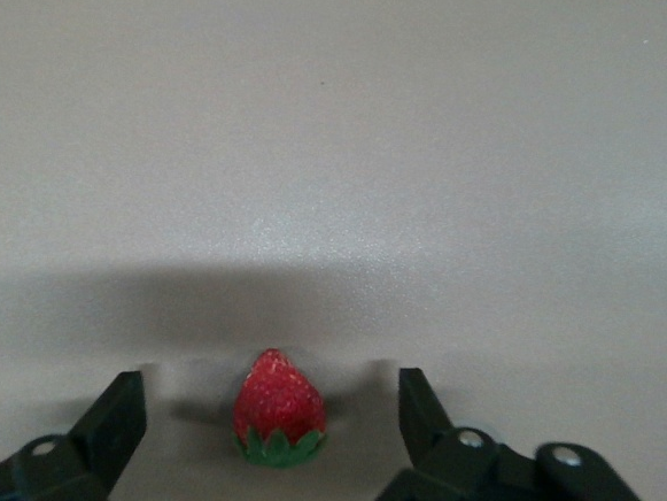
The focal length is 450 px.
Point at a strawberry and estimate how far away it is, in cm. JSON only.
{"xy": [278, 409], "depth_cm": 14.7}
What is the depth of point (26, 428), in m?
0.157
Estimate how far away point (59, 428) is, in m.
0.160
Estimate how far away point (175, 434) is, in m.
0.163
